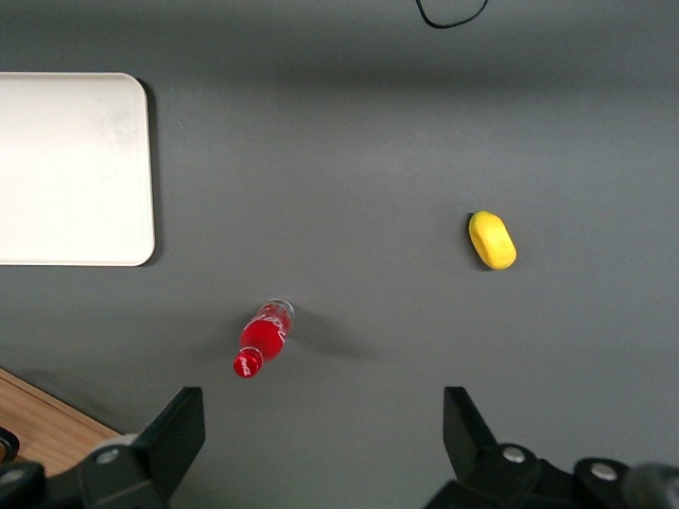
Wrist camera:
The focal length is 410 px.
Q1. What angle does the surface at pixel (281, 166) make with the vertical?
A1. 90°

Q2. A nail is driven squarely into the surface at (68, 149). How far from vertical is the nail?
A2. 0°

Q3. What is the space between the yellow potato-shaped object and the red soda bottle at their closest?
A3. 26.7 cm

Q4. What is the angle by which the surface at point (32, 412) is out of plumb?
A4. 0°

